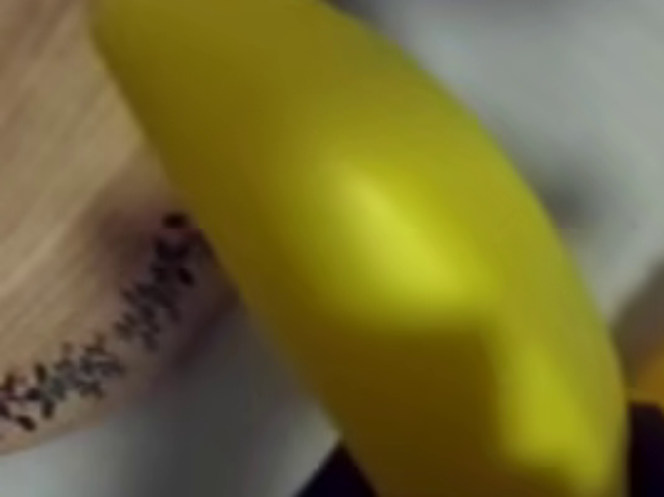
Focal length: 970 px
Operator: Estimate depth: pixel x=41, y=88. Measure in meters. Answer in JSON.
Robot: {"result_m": 0.322}
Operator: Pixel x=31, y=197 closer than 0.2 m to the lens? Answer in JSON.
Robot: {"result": false}
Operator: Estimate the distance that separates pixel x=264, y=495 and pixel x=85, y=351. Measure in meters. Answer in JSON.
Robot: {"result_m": 0.082}
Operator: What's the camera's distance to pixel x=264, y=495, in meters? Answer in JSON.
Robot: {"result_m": 0.343}
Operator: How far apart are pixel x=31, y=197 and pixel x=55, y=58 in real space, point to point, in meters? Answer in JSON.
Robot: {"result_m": 0.048}
